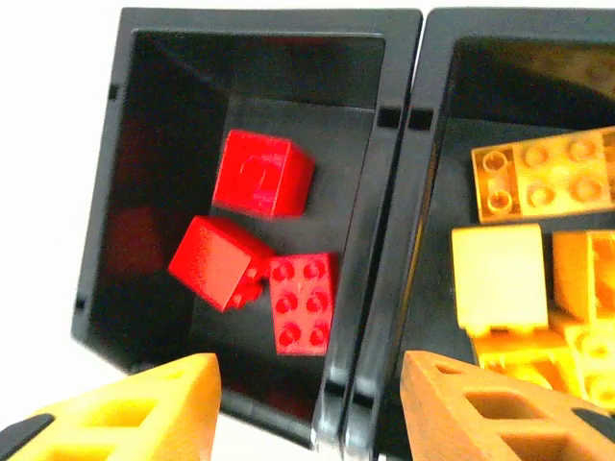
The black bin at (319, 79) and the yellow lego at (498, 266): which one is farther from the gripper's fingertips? black bin
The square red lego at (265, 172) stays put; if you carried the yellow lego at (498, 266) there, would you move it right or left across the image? left
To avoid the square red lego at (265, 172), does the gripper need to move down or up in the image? down
